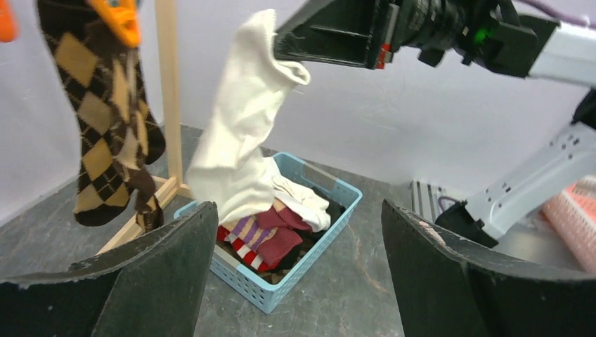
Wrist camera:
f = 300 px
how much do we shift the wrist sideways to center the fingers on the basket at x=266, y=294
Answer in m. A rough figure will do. 0.05 m left
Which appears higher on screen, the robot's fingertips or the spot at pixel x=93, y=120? the spot at pixel x=93, y=120
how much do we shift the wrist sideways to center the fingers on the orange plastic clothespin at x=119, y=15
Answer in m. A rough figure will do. 0.14 m left
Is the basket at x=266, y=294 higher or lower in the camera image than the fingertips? lower
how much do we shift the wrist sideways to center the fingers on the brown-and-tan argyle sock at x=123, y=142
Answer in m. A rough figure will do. 0.16 m left
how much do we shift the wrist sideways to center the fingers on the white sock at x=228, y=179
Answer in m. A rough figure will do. 0.06 m left
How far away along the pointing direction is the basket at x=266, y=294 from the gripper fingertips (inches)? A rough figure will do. 2 in
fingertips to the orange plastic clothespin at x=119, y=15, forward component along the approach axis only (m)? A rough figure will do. 0.15 m
